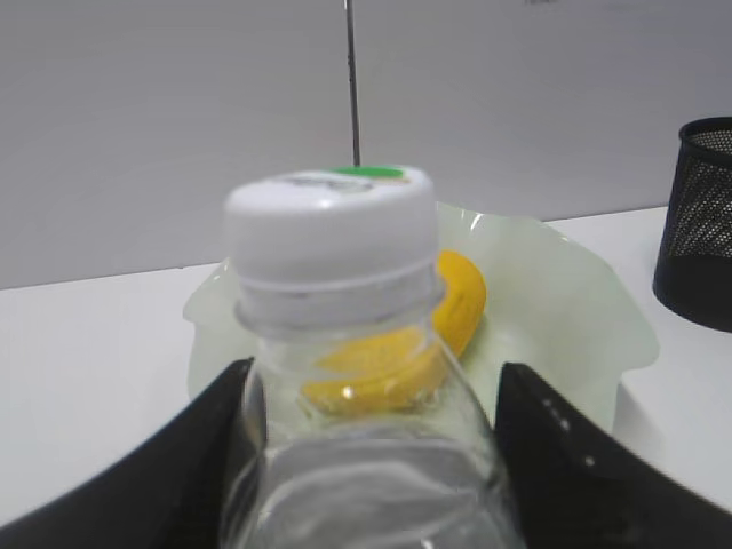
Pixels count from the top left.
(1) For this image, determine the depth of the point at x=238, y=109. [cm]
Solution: It's about 37.7 cm away.
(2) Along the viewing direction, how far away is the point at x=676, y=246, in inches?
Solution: Looks like 12.9 in.
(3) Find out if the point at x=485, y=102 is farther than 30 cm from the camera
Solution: yes
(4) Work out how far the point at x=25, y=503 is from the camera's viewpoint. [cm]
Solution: 24.0 cm or so.
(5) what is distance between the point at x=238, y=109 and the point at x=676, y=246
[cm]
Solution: About 28.5 cm apart.
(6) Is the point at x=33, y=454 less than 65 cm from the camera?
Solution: yes
